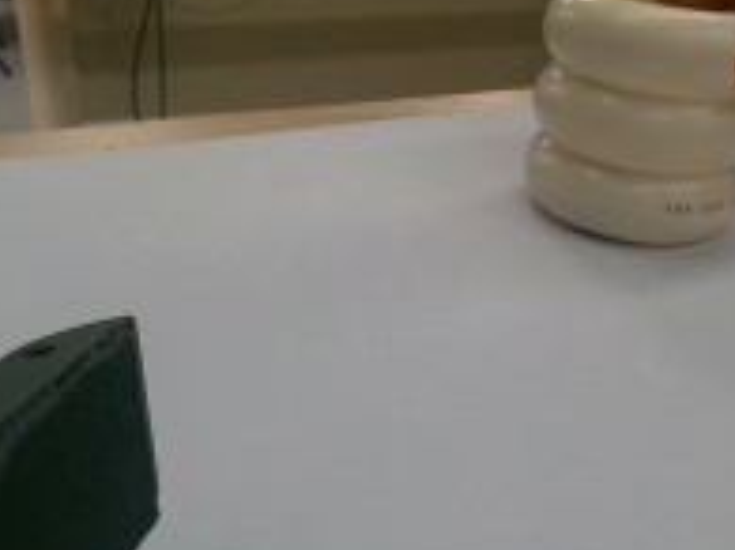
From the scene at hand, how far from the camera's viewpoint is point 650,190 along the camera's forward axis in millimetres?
339

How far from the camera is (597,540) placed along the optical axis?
0.200 meters

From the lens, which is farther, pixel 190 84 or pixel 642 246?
pixel 190 84

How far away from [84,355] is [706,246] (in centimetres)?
33.3

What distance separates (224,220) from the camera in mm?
365

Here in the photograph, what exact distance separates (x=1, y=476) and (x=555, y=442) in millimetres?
189

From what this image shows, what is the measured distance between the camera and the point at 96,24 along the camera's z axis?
1.524m

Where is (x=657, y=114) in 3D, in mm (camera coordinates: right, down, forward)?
(118, -65, 326)

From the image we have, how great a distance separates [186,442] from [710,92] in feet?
0.780

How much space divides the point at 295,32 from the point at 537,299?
144.5cm

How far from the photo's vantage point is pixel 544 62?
189.9 centimetres

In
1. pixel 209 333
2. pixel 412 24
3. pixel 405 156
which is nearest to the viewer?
pixel 209 333

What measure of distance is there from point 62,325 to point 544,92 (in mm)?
218

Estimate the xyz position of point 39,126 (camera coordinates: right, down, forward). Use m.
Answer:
(-0.733, -0.333, 1.982)

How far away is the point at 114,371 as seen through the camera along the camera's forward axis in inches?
3.47

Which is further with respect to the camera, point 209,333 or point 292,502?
point 209,333

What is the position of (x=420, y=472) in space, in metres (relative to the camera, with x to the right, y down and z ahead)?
(0.015, 0.055, 0.222)

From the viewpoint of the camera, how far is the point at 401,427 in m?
0.239

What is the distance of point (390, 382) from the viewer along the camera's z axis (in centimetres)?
26.0

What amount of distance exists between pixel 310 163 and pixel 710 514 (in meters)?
0.280

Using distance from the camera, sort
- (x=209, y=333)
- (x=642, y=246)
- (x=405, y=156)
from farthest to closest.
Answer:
(x=405, y=156) → (x=642, y=246) → (x=209, y=333)

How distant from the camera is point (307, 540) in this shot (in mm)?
199
